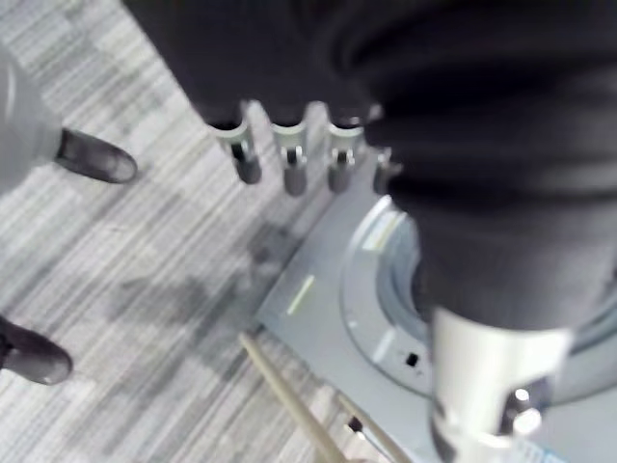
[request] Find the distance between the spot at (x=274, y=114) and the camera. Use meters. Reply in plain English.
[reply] Looking through the camera, the spot at (x=274, y=114) is about 0.124 meters away.
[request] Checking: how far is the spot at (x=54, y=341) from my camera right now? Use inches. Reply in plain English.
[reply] Along the camera's viewing axis, the spot at (x=54, y=341) is 20.5 inches out.
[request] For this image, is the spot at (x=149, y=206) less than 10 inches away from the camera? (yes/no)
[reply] No
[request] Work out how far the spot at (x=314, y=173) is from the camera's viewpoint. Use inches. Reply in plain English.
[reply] The spot at (x=314, y=173) is at a depth of 30.6 inches.
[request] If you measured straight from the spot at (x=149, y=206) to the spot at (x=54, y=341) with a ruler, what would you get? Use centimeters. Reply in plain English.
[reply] Going straight from the spot at (x=149, y=206) to the spot at (x=54, y=341) covers 29.2 centimeters.
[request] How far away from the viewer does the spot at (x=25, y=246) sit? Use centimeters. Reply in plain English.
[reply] The spot at (x=25, y=246) has a depth from the camera of 49.0 centimeters.
